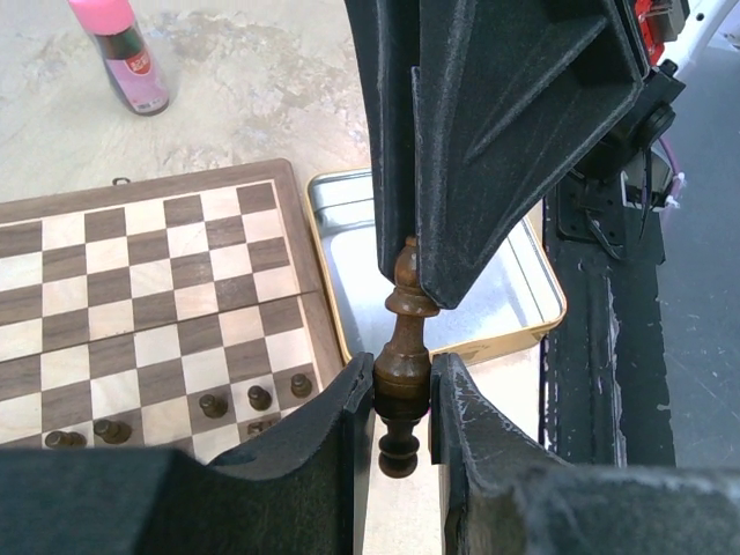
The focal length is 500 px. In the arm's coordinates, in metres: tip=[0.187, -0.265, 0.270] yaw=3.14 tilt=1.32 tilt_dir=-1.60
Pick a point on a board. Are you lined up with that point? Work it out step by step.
Board: at (132, 297)
Spot straight below the gripper: (411, 366)
Gap right in the image: about -0.207 m
Gap up in the image: about 0.123 m
Image right, in the arm's axes = (cos(yaw), sin(yaw)) = (cos(3.14), sin(3.14)) = (-1.000, 0.002)
Image up, in the arm's axes = (-sin(yaw), cos(yaw)) = (-0.002, -1.000)
Move = gap right * image right + gap up * image up = -0.207 * (-1.000, 0.002) + 0.123 * (-0.002, -1.000) = (0.207, -0.123) m
Target = tip + move = (0.187, -0.265) + (0.207, -0.123) = (0.394, -0.388) m
Length of the move = sqrt(0.207^2 + (-0.123)^2) = 0.241 m
Lined up (within 0.02 m)? 0.241 >= 0.02, so no
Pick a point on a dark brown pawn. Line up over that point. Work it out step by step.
Dark brown pawn: at (111, 430)
Spot straight below the gripper: (411, 366)
Gap right in the image: about -0.185 m
Gap up in the image: about 0.018 m, after correcting for the viewing angle (in raw pixels, the point is below the landing spot)
Image right, in the arm's axes = (cos(yaw), sin(yaw)) = (cos(3.14), sin(3.14)) = (-1.000, 0.002)
Image up, in the arm's axes = (-sin(yaw), cos(yaw)) = (-0.002, -1.000)
Move = gap right * image right + gap up * image up = -0.185 * (-1.000, 0.002) + 0.018 * (-0.002, -1.000) = (0.185, -0.018) m
Target = tip + move = (0.187, -0.265) + (0.185, -0.018) = (0.372, -0.283) m
Length of the move = sqrt(0.185^2 + (-0.018)^2) = 0.186 m
Lined up before the move (within 0.02 m)? 0.186 >= 0.02, so no
